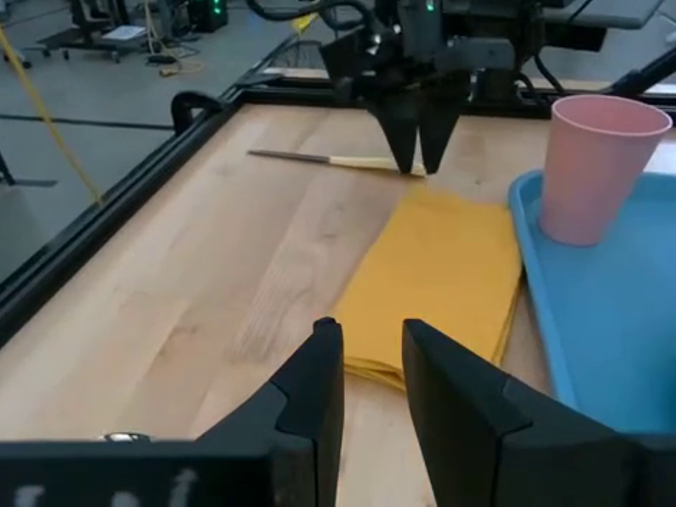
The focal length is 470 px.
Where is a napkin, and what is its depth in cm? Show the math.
Position in the image: (441, 267)
Opposite edges: (357, 273), (511, 312)
Span in pixels = √((511 − 357)² + (312 − 273)²) = 159 px
Physical span ≈ 11.6 cm
Distance = focal length × physical span / span in pixels = 470 × 11.6 / 159 = 34.3 cm
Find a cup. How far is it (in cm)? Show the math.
Position in the image: (594, 185)
Opposite edges: (593, 243), (614, 97)
Span in pixels = √((614 − 593)² + (243 − 97)²) = 148 px
Physical span ≈ 12.0 cm
Distance = focal length × physical span / span in pixels = 470 × 12.0 / 148 = 38.1 cm
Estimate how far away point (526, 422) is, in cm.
6.0
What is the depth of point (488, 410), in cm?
6.4
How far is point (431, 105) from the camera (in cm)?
39.2
